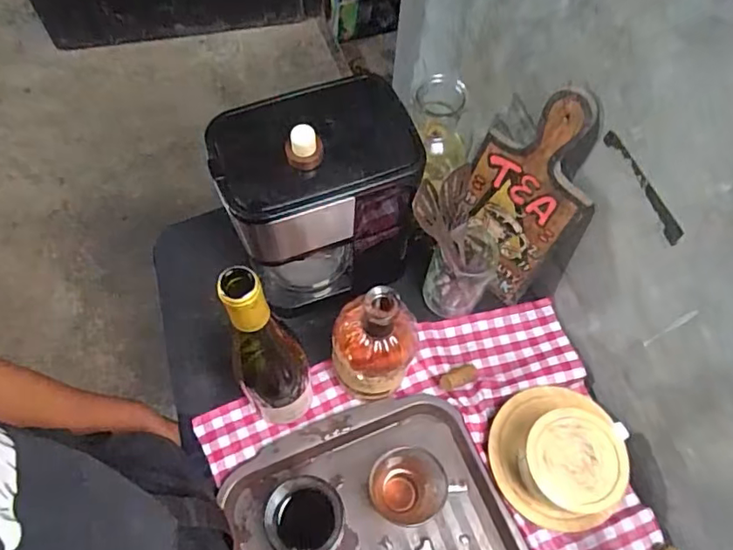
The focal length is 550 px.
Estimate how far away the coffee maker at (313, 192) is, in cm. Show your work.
Opposite edges: (223, 208), (424, 150)
Actual size ≈ 23.5 cm
Size in the image = √((424 − 223)² + (208 − 150)²) = 209 px
Depth = focal length × actual size / size in the image = 550 × 23.5 / 209 = 61.8 cm
